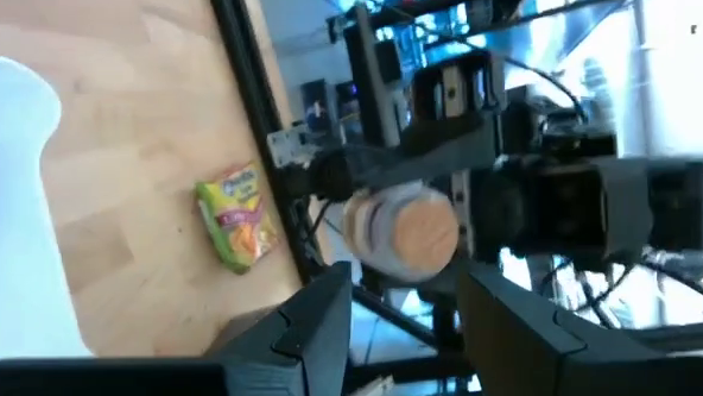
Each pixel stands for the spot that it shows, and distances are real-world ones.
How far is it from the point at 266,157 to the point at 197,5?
21.8 centimetres

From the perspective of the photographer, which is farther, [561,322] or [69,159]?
[69,159]

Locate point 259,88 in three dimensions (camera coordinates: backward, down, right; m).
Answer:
(-0.608, -0.170, -0.143)

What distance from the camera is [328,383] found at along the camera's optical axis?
7.5 centimetres

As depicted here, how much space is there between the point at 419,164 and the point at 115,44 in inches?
13.00

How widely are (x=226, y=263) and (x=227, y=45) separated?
12.59 inches

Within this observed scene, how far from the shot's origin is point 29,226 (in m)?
0.22

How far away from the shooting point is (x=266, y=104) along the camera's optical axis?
24.25 inches

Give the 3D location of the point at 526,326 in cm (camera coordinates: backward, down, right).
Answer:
(-6.6, 2.2, 3.1)

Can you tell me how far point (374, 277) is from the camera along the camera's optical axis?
175mm

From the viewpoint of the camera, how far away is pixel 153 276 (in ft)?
1.14

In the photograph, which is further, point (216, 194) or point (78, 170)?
point (216, 194)

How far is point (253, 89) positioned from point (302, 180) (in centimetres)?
15.2

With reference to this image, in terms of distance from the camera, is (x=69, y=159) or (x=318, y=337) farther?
(x=69, y=159)

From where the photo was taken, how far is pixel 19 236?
0.22m

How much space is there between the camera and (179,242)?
390 mm

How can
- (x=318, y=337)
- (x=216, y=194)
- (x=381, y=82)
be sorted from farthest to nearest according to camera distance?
(x=381, y=82) → (x=216, y=194) → (x=318, y=337)

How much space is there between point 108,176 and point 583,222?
0.35m

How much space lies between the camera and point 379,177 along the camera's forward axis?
18.1cm

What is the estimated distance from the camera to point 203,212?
0.42 metres

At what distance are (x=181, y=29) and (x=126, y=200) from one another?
0.24 m

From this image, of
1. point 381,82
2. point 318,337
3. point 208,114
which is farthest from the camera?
point 381,82

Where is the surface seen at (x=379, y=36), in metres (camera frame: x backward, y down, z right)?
(-1.021, -0.427, 0.074)
